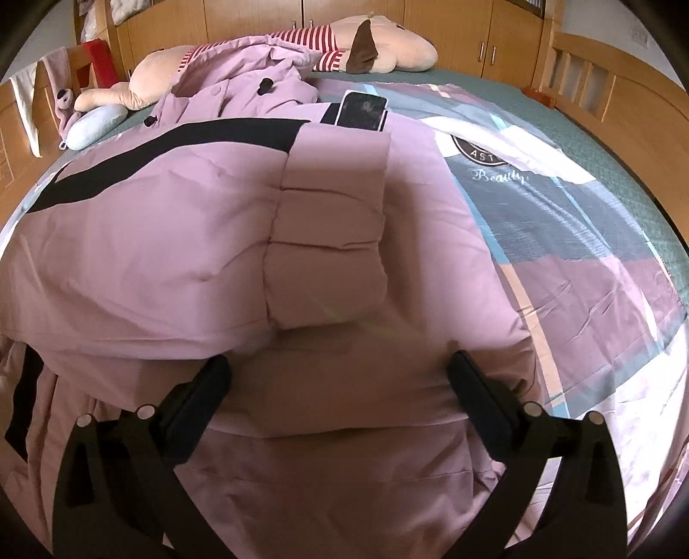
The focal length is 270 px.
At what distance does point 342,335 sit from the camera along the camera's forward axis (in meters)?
0.107

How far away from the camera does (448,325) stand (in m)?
0.106

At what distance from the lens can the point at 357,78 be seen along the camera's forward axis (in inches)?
21.38

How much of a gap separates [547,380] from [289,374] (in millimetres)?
154

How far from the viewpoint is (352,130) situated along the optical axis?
0.369 ft

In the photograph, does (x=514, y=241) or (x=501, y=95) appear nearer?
(x=514, y=241)

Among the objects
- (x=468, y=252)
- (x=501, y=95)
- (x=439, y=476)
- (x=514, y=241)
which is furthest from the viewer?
(x=501, y=95)

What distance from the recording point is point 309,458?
0.284 ft

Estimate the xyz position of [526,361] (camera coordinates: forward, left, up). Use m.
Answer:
(0.092, -0.082, -0.036)

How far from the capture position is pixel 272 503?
73mm

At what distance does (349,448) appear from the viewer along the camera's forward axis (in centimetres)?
8.9

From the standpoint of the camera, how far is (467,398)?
0.274ft

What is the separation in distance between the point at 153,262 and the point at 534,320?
215 mm

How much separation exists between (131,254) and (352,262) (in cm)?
9.1

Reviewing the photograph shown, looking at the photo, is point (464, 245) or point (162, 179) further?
point (464, 245)

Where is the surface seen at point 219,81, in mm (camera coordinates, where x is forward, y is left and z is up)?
(340, 218, 359)

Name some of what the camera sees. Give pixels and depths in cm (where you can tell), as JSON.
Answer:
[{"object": "pale blue pillow", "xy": [93, 125]}, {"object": "folded sleeve", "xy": [332, 237], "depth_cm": 9.9}, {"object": "striped plush toy", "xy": [379, 47]}, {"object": "large pink padded coat", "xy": [181, 241], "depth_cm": 8.8}]

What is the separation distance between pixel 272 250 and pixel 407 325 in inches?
2.45
